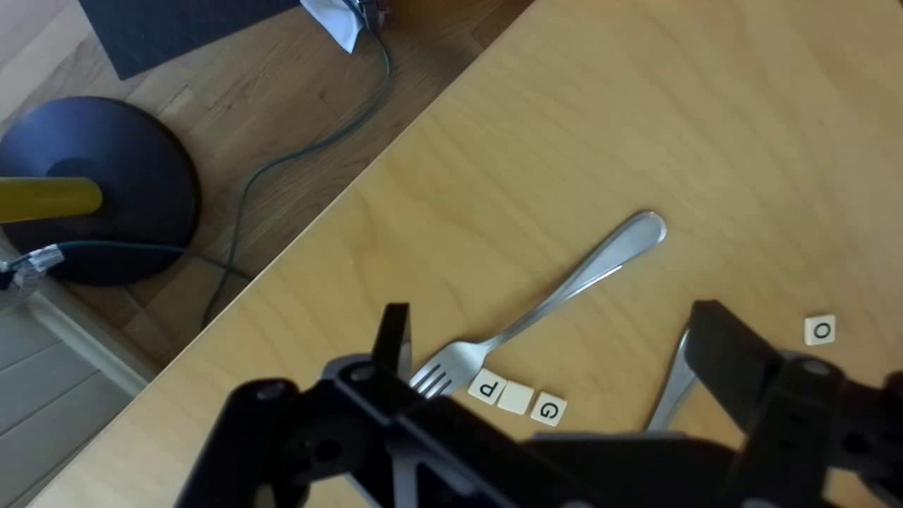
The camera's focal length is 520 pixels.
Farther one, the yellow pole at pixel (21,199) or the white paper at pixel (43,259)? the white paper
